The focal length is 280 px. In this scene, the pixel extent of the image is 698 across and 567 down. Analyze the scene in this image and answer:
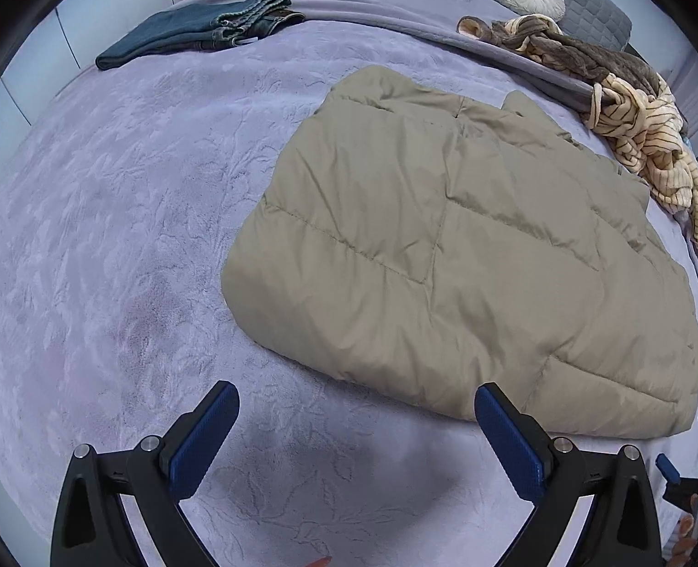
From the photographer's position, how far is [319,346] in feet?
0.507

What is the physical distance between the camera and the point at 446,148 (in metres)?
0.193

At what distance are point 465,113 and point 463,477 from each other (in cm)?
30.6

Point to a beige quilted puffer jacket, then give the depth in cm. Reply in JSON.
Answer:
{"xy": [443, 245], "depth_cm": 17.3}

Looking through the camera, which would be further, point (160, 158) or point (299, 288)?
point (160, 158)

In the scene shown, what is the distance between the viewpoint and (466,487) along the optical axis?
0.148m

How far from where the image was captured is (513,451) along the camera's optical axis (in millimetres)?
65

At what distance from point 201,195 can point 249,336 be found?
0.117m

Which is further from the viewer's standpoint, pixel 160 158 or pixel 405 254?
pixel 160 158

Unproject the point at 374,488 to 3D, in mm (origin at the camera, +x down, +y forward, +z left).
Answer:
(131, 147, -16)

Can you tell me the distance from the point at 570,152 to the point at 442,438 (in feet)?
0.946

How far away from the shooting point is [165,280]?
0.173 meters

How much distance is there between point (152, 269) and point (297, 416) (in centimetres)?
14.9

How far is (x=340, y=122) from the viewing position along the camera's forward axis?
18.8 cm

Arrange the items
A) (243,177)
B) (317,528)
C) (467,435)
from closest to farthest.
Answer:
(317,528), (467,435), (243,177)

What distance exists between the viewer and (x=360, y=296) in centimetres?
15.9

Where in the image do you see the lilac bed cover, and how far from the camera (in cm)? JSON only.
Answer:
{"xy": [123, 245], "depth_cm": 17.6}

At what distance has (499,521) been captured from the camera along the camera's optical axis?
0.445ft

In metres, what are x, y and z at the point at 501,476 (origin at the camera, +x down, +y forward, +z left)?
(0.142, 0.151, -0.114)
